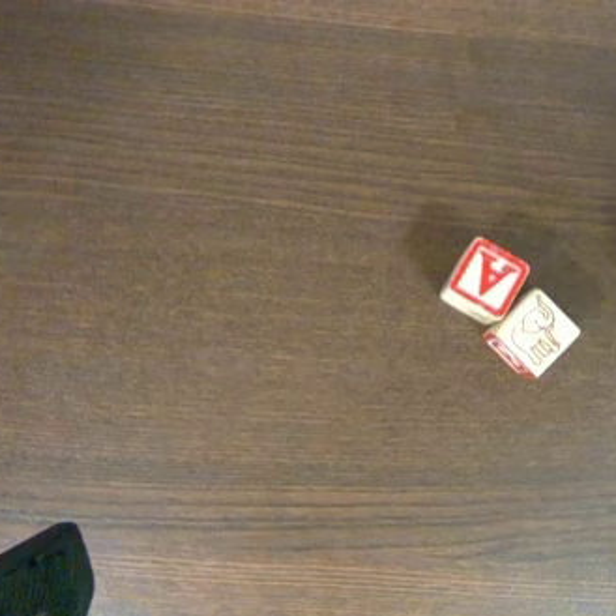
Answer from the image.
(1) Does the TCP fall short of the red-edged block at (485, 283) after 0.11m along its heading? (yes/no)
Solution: Yes.
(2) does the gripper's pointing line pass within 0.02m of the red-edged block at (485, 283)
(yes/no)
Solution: No.
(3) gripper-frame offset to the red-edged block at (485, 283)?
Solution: Right: 0.044m, then down: 0.030m, then forward: 0.198m.
